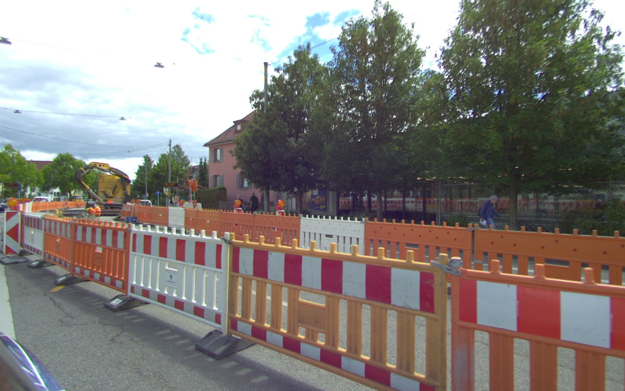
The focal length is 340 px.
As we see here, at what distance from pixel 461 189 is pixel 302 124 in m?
10.6

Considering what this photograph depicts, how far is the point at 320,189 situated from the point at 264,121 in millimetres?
6517

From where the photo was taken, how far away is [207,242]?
11.1 m

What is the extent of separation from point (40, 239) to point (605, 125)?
14.9 metres

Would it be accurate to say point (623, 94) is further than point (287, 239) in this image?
Yes

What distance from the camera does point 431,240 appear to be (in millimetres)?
6024

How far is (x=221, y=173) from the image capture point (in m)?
36.6

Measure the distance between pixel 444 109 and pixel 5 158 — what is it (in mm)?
79666

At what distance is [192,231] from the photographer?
597 inches

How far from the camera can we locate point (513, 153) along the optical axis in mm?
12598

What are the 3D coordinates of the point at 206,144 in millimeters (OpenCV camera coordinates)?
(-11860, -5533, 38118)

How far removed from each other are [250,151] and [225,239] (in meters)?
10.2

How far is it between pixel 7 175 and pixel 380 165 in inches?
3056

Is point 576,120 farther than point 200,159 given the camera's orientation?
No

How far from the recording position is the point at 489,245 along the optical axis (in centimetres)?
533

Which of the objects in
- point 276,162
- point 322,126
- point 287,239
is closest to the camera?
point 287,239

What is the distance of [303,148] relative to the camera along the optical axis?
19.5 meters

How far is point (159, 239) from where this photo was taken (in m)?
11.6

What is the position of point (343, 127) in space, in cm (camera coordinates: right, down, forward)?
(142, -301, 1575)

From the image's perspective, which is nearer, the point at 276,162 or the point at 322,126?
the point at 322,126

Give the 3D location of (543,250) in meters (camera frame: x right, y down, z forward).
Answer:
(3.18, 0.73, 4.85)

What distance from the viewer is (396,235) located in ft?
21.4

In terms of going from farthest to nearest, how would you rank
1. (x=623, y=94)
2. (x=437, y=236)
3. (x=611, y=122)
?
(x=623, y=94)
(x=611, y=122)
(x=437, y=236)
